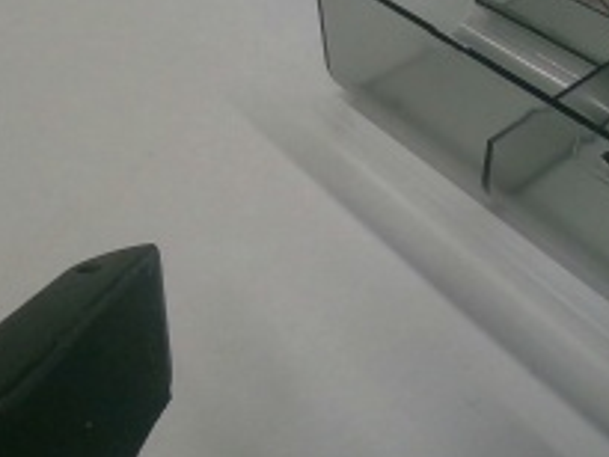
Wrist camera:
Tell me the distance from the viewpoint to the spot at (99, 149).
7.4 inches
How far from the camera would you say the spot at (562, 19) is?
7.3 inches
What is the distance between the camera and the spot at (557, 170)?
5.0 inches
